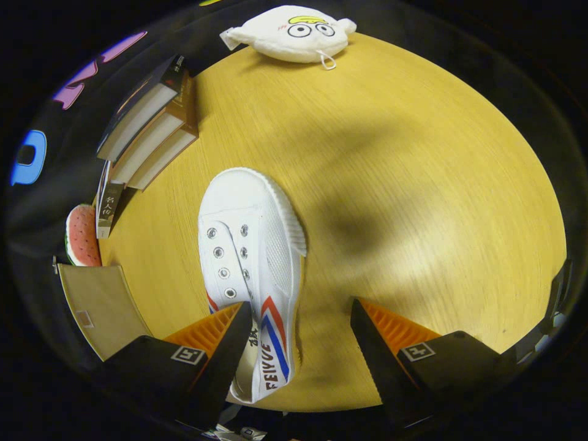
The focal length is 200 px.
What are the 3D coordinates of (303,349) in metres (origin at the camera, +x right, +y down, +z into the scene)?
(0.008, 0.142, 0.155)

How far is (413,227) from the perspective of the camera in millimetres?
134

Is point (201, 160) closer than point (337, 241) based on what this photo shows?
No

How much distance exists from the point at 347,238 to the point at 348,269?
1.13 inches

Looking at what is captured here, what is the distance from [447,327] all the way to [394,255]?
94mm

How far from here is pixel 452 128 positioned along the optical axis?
12.2cm

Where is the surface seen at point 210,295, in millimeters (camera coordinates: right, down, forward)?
(-76, 76, 158)

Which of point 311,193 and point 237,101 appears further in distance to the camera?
point 237,101

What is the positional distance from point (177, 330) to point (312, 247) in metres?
0.276

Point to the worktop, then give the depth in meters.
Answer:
[407, 184], 0.139 meters

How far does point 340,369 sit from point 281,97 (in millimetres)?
347

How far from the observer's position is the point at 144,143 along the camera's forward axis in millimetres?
210

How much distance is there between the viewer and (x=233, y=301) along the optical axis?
0.150 metres

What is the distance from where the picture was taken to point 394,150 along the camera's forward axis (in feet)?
0.476

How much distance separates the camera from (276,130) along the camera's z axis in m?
0.195

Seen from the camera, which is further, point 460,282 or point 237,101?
point 237,101

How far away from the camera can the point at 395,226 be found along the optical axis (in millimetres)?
140

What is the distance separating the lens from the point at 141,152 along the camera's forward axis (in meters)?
0.221
